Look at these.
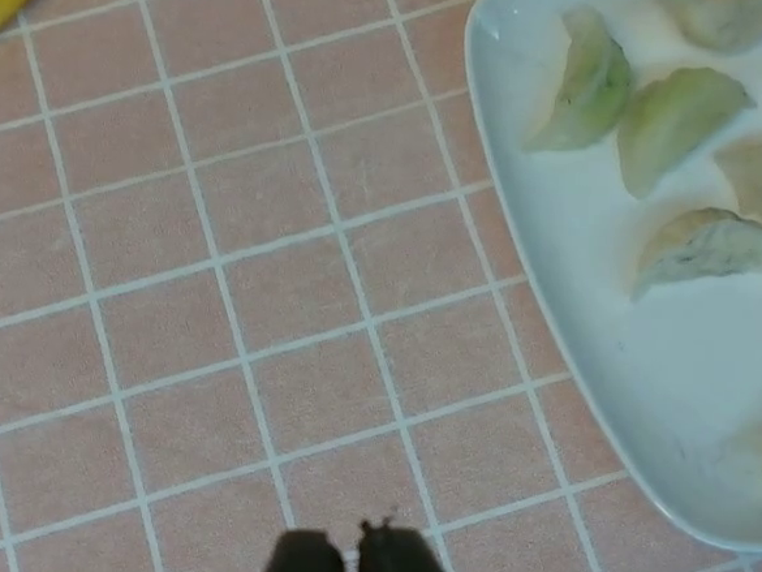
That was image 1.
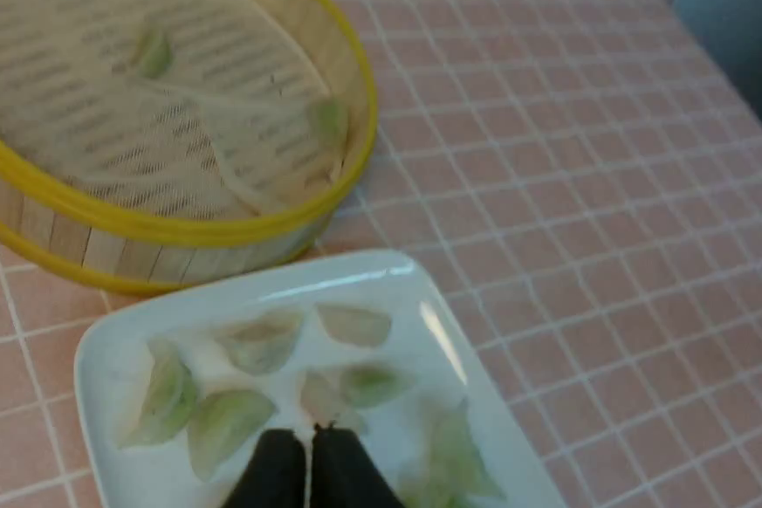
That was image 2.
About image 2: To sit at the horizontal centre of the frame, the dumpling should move right.
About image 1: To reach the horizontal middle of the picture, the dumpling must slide left.
